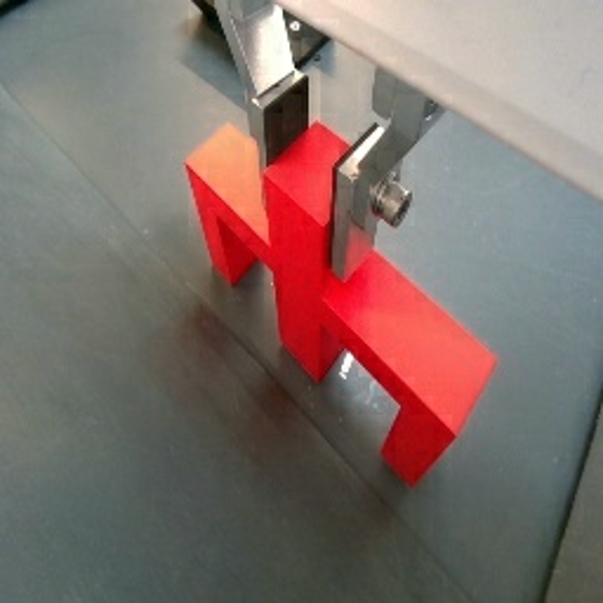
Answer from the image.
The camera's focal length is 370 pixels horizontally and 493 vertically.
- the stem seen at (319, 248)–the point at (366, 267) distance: 3.1 centimetres
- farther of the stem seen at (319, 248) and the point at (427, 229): the point at (427, 229)
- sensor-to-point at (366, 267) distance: 16.1 centimetres
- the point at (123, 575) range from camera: 17.4 centimetres
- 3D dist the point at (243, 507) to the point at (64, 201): 20.5 centimetres
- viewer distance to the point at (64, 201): 26.0 centimetres
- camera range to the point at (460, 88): 6.8 centimetres
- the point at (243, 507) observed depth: 18.5 centimetres
